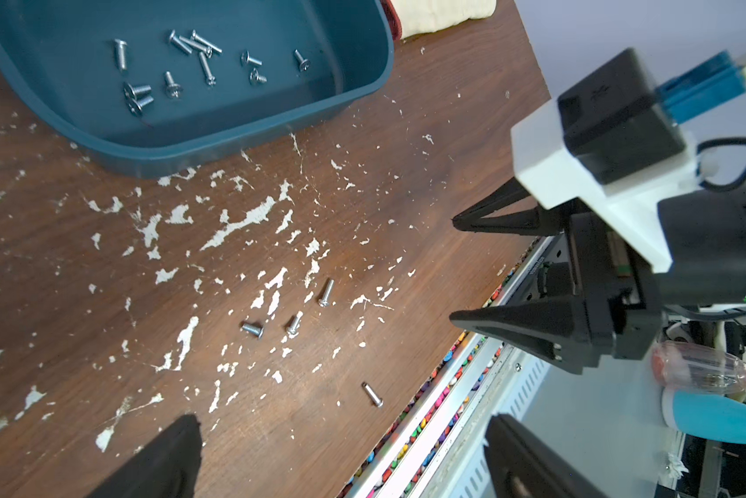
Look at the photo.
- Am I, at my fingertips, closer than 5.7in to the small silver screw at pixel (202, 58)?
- no
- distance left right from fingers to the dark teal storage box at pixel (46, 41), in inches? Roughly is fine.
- left by 7in
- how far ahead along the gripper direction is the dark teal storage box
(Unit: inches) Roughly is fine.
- 6in
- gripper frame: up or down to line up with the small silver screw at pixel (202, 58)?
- up
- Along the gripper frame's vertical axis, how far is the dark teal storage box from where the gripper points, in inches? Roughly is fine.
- up by 5in
